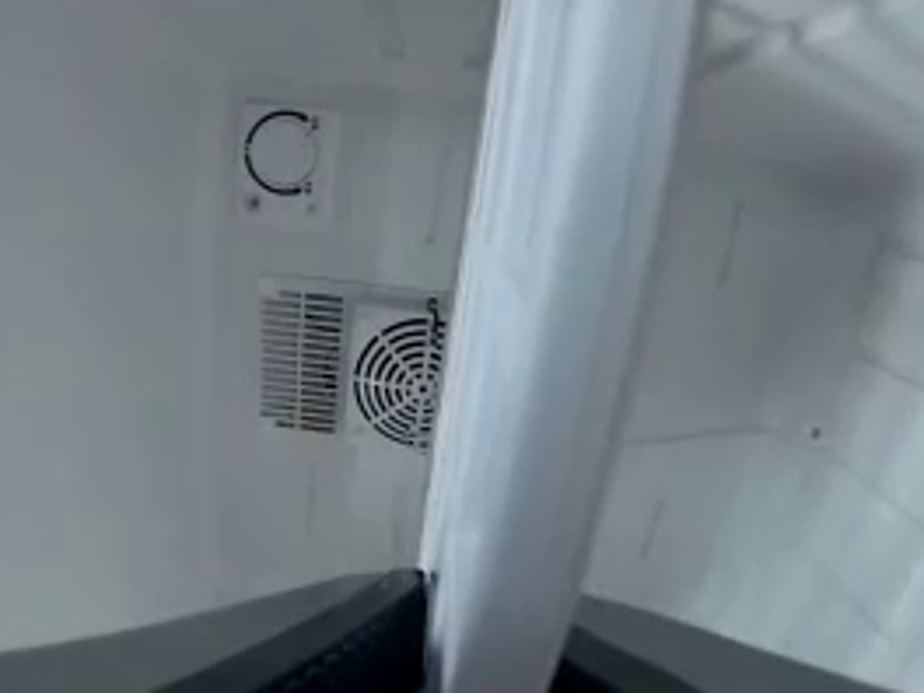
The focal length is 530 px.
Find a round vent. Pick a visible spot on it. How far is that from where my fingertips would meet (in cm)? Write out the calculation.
Where the fingertips would meet: pixel (422, 582), depth ~ 10.7 cm
Round vent: pixel (397, 369), depth ~ 31.1 cm
Forward = object depth - fingertip depth = 31.1 - 10.7 = 20.4 cm
Right of the fingertips ~ -2.7 cm
Down from the fingertips ~ -3.2 cm
Distance = sqrt(forward**2 + right**2 + down**2) = sqrt(20.4**2 + (-2.7)**2 + (-3.2)**2) = 20.8 cm
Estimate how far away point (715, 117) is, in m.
0.220
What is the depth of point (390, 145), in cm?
28.1
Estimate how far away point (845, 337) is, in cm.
29.4
